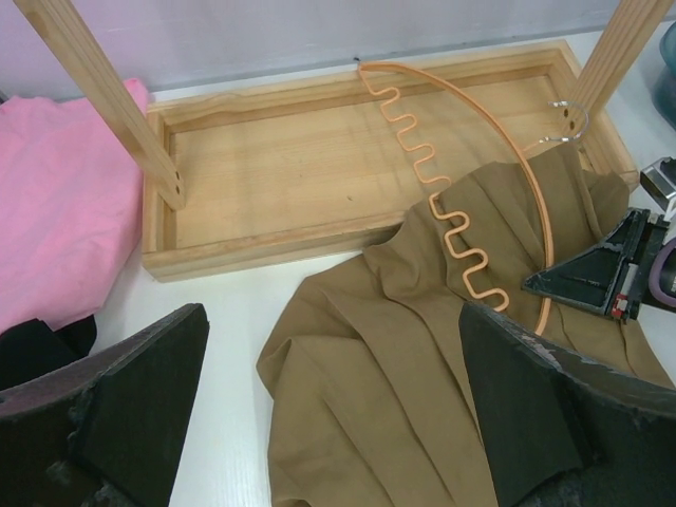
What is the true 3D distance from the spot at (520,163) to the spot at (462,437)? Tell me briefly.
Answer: Going straight from the spot at (520,163) to the spot at (462,437) covers 30.0 centimetres.
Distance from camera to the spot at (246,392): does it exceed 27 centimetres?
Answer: yes
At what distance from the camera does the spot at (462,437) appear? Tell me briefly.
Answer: In this image, the depth of the spot at (462,437) is roughly 41.9 centimetres.
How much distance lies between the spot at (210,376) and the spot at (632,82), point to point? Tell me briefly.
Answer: From the spot at (210,376) to the spot at (632,82) it is 68.7 centimetres.
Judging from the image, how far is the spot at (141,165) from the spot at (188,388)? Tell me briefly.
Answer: From the spot at (141,165) to the spot at (188,388) it is 42.2 centimetres.
